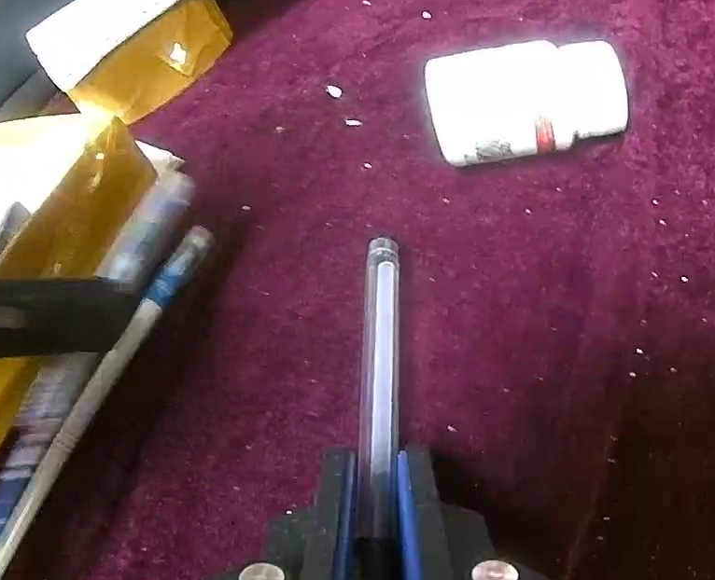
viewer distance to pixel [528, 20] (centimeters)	22
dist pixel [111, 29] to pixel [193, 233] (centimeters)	14
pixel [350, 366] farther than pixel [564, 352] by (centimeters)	2
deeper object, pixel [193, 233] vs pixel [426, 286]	pixel [193, 233]
